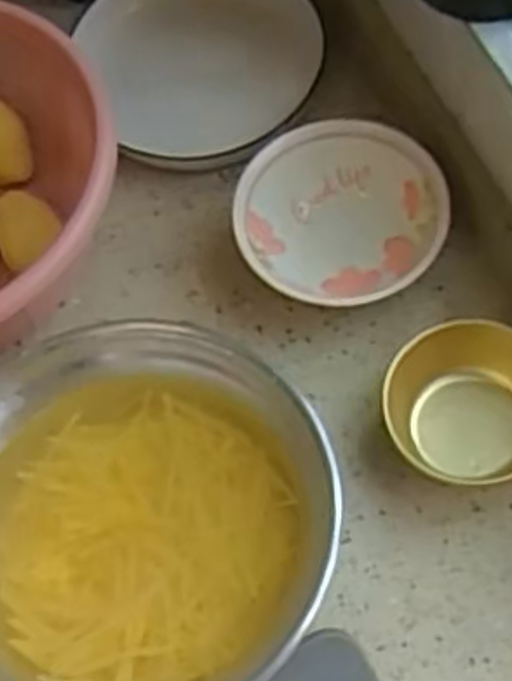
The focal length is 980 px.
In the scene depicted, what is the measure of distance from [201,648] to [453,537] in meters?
0.179

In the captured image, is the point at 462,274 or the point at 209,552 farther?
the point at 462,274

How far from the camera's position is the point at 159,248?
76.9 centimetres

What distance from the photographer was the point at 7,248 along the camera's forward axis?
0.762 m

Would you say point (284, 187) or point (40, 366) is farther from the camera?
point (284, 187)

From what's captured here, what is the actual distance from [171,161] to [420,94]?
19.7 cm

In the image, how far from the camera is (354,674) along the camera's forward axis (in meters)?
0.585

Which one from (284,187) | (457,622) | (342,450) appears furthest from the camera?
(284,187)

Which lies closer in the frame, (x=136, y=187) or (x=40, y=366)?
(x=40, y=366)

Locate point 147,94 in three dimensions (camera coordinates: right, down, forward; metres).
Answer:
(-0.088, -0.201, 0.850)

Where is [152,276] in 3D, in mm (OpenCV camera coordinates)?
(-77, -47, 755)

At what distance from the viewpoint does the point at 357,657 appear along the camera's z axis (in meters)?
0.590

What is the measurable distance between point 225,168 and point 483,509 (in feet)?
1.106

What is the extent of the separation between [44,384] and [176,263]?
0.159m

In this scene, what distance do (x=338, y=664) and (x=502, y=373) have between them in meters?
0.226

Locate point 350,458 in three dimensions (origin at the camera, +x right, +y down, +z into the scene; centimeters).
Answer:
(6.5, 8.2, 66.5)

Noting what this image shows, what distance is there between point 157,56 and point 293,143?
183 mm

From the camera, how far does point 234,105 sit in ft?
2.759

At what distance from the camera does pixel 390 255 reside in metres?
0.728

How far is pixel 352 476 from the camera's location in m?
0.658

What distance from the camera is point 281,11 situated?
82.7 centimetres

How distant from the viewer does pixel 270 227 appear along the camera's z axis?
2.400ft

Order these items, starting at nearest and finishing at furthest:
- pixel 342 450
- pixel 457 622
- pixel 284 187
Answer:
pixel 457 622, pixel 342 450, pixel 284 187
